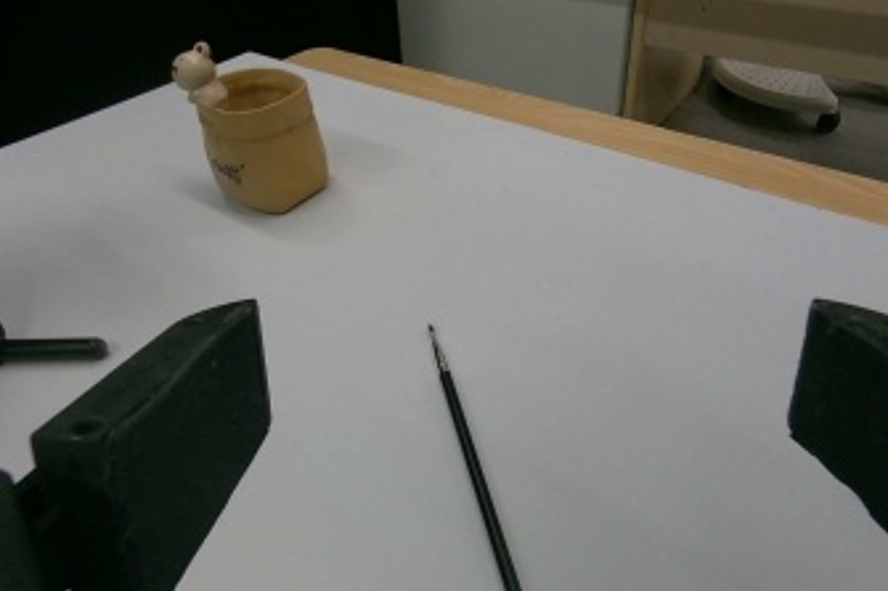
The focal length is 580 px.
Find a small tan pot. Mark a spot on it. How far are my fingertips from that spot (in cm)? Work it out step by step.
Where the fingertips would meet: at (521, 319), depth ≈ 11.2 cm
Small tan pot: at (263, 147), depth ≈ 37.2 cm
Ahead = object depth − fingertip depth = 37.2 − 11.2 = 26.0 cm
Right of the fingertips ≈ -14.6 cm
Down from the fingertips ≈ -9.6 cm
Total distance = √(ahead² + right² + down²) = √(26.0² + (-14.6)² + (-9.6)²) = 31.3 cm
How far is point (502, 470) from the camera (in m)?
0.25
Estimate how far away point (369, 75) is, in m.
0.64
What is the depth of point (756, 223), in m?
0.37
